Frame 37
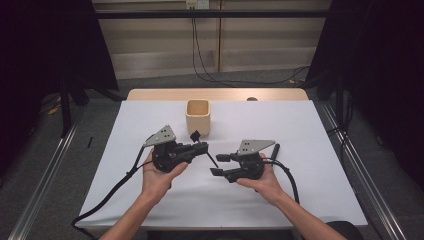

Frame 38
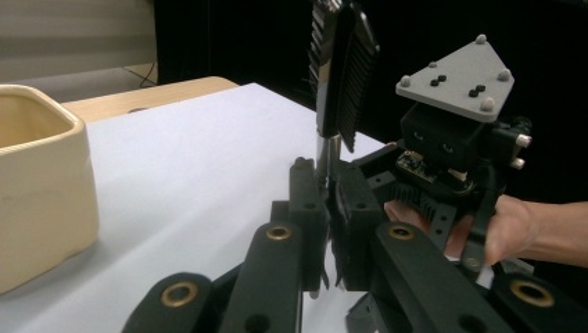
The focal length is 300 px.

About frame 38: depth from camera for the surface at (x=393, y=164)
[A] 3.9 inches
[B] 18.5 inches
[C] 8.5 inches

[C] 8.5 inches

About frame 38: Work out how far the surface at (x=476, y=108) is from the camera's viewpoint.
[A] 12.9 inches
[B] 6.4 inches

[B] 6.4 inches

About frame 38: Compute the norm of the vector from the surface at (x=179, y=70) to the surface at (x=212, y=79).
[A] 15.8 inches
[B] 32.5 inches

[B] 32.5 inches

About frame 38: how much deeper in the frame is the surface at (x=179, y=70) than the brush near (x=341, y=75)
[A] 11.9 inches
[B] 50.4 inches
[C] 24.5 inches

[B] 50.4 inches

